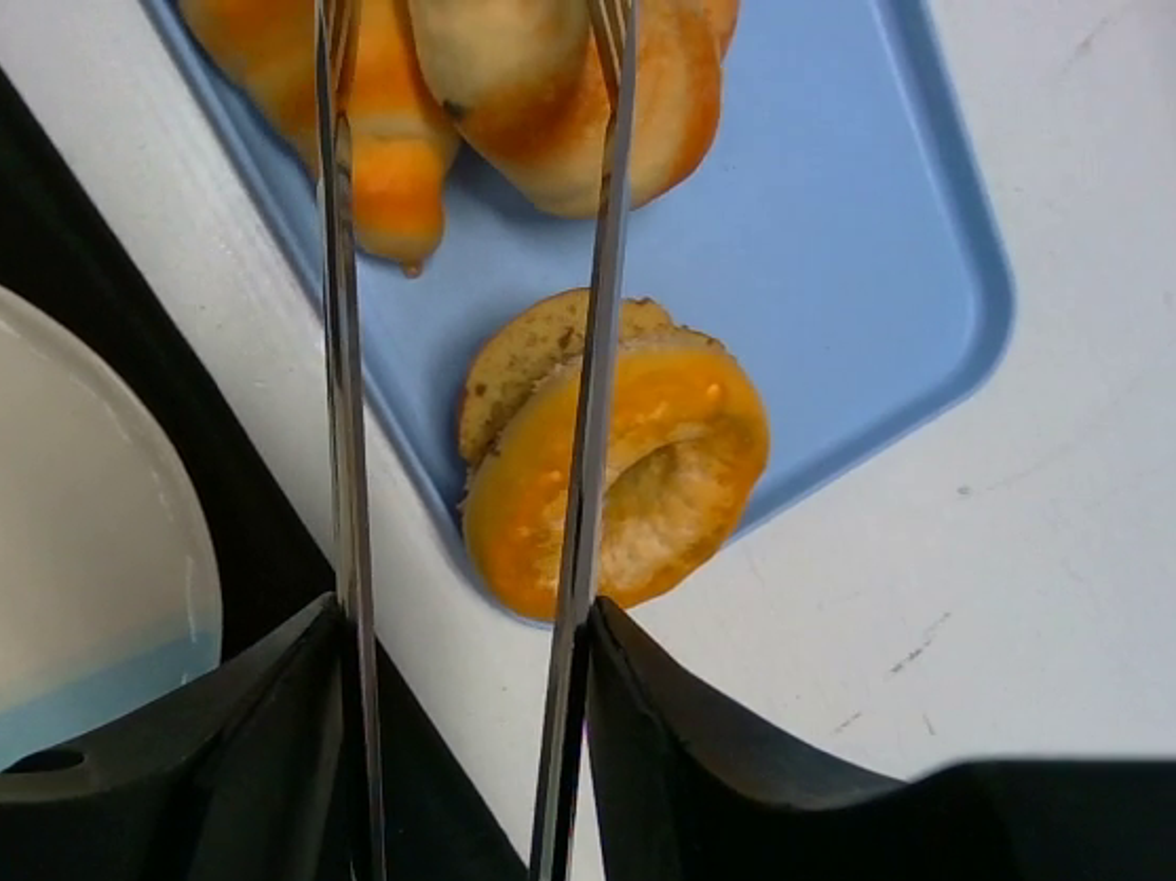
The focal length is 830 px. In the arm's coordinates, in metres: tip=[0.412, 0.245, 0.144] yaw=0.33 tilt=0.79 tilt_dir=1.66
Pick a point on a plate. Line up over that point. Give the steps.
Plate: at (24, 571)
Going straight down, the gripper lands at: (391, 522)
Offset right in the picture ≈ -0.106 m
Offset up in the picture ≈ -0.010 m
Picture right, in the arm's axes = (cos(yaw), sin(yaw)) = (cos(0.33), sin(0.33)) = (0.946, 0.324)
Picture up, in the arm's axes = (-sin(yaw), cos(yaw)) = (-0.324, 0.946)
Move = offset right × picture right + offset up × picture up = -0.106 × (0.946, 0.324) + (-0.010) × (-0.324, 0.946) = (-0.097, -0.044) m
New position = tip + move = (0.412, 0.245) + (-0.097, -0.044) = (0.315, 0.201) m
Length of the move = √((-0.097)² + (-0.044)²) = 0.107 m
Already lined up (within 0.02 m)? 0.107 ≥ 0.02, so no
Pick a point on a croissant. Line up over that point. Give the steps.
Croissant: at (258, 41)
Going straight down, the gripper lands at: (391, 522)
Offset right in the picture ≈ -0.037 m
Offset up in the picture ≈ 0.128 m
Picture right, in the arm's axes = (cos(yaw), sin(yaw)) = (cos(0.33), sin(0.33)) = (0.946, 0.324)
Picture up, in the arm's axes = (-sin(yaw), cos(yaw)) = (-0.324, 0.946)
Move = offset right × picture right + offset up × picture up = -0.037 × (0.946, 0.324) + 0.128 × (-0.324, 0.946) = (-0.076, 0.109) m
New position = tip + move = (0.412, 0.245) + (-0.076, 0.109) = (0.336, 0.354) m
Length of the move = √((-0.076)² + 0.109²) = 0.133 m
Already lined up (within 0.02 m)? 0.133 ≥ 0.02, so no
